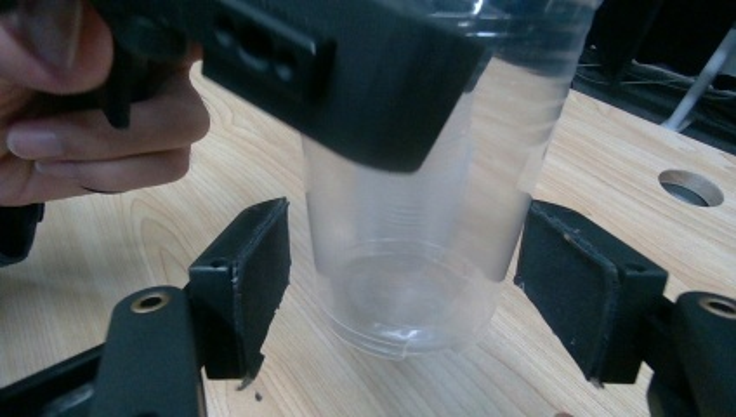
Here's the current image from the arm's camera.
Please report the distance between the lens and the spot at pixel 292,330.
24 cm
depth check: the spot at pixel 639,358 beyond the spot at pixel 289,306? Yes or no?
No
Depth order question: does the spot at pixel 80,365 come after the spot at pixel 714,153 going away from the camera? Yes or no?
No
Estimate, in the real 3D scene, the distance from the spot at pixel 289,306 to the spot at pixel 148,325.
20 cm
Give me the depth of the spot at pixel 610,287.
7 cm
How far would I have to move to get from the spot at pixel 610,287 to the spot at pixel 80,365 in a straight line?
9 cm
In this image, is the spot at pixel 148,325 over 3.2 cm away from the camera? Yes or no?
Yes
